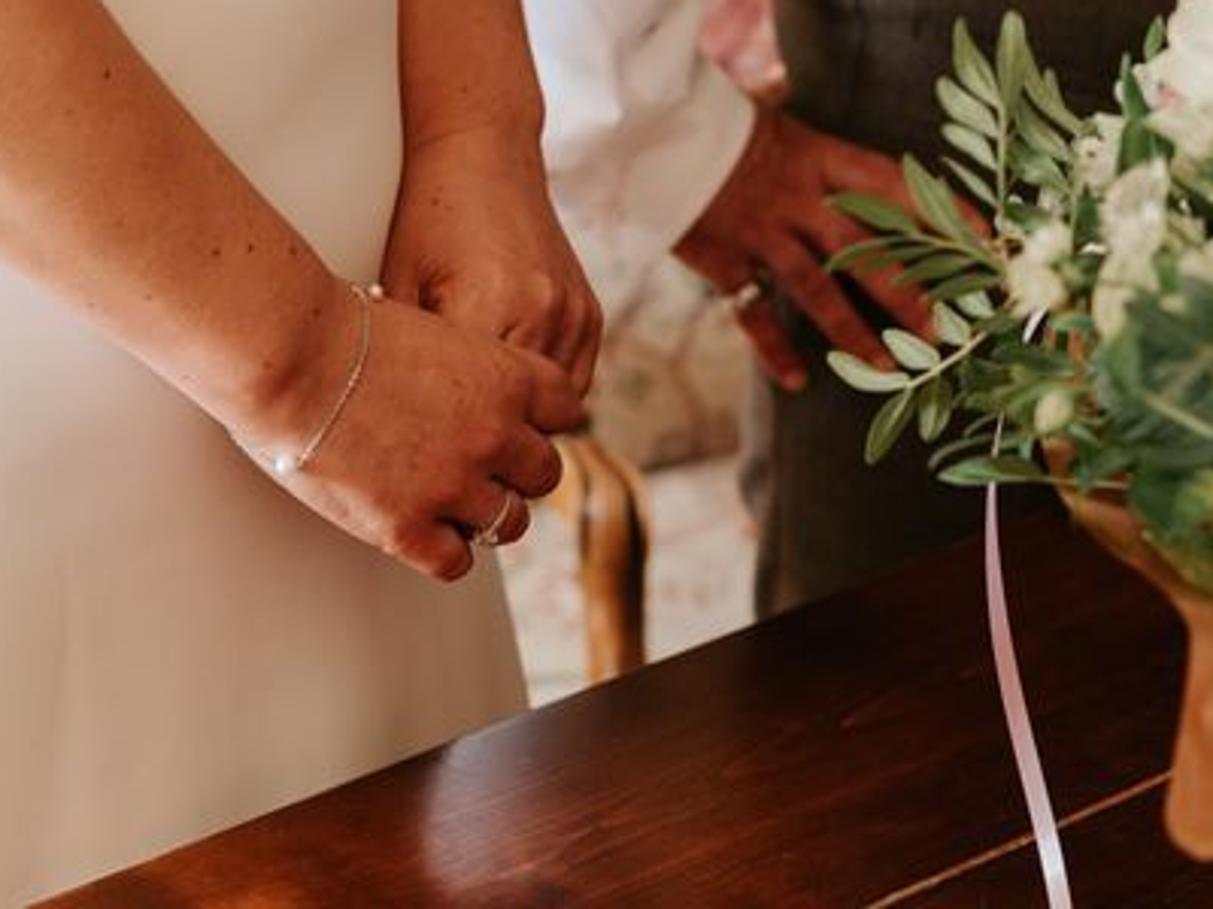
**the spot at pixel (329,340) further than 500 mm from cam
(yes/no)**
yes

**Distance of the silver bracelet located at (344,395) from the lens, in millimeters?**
1160

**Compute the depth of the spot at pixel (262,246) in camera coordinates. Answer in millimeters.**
1136

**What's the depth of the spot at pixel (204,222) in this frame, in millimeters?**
1121

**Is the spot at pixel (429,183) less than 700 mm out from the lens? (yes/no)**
no

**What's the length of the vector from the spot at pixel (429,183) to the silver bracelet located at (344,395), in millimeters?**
129

